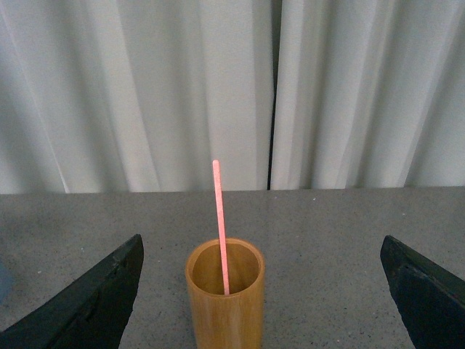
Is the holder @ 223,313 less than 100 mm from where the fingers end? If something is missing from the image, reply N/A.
no

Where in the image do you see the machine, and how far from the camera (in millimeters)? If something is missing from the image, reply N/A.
N/A

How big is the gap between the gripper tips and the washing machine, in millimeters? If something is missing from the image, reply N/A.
N/A

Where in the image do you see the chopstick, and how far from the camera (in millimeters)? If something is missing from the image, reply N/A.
220,226, 311 mm

